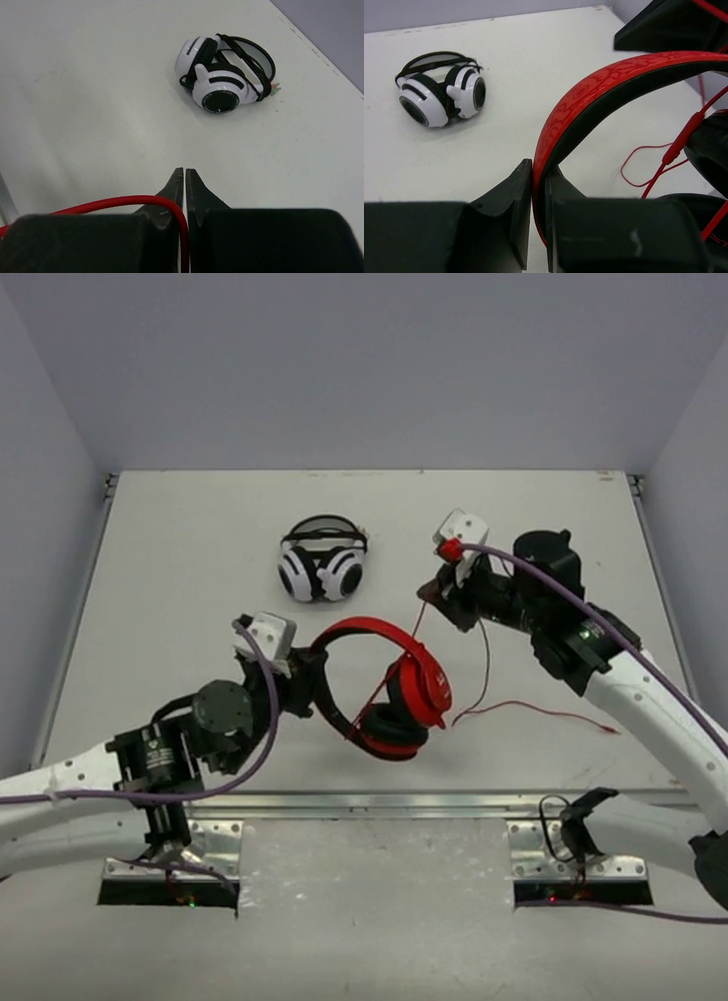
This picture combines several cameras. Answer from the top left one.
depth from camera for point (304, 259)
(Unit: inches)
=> I'd say 1.2 in.
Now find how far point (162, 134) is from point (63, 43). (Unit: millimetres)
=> Somewhere around 290 mm.
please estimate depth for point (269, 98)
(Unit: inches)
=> Roughly 19.4 in.
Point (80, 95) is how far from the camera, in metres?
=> About 0.455 m from the camera.
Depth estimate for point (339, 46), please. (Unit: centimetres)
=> It's roughly 51.6 cm from the lens.
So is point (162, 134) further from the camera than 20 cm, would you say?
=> yes
